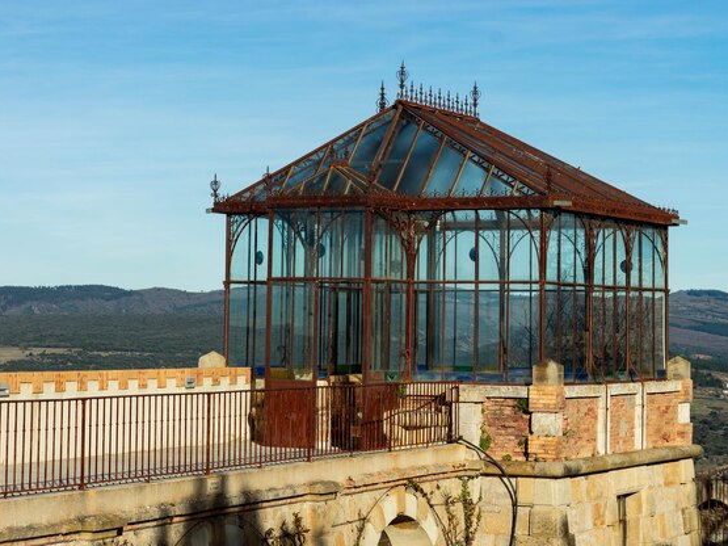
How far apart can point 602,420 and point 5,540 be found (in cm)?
1303

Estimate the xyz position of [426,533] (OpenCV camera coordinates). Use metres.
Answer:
(0.96, 3.98, 23.47)

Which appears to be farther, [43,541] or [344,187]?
[344,187]

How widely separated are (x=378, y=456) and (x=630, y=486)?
21.0ft

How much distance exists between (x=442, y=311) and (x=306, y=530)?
284 inches

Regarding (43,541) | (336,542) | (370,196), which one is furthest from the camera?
(370,196)

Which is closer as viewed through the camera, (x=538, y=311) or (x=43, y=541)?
(x=43, y=541)

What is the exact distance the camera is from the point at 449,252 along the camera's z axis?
86.3 feet

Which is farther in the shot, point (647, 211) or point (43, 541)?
point (647, 211)

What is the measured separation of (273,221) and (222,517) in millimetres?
8304

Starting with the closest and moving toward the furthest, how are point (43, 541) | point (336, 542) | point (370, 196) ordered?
point (43, 541) → point (336, 542) → point (370, 196)

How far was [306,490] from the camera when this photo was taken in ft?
66.3

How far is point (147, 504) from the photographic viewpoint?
17597mm

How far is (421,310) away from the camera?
26639 millimetres

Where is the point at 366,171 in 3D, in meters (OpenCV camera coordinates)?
(0.05, -1.80, 27.20)

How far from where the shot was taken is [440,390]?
2533 centimetres

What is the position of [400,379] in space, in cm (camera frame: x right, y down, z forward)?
(63, 183, 2625)

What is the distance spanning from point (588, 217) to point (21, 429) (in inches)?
412

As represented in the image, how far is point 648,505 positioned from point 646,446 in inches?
42.5

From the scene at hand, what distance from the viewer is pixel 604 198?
27.5 metres

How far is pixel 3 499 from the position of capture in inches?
627

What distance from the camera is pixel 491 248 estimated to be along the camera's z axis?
25.9 metres

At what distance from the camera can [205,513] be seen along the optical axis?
1844 cm
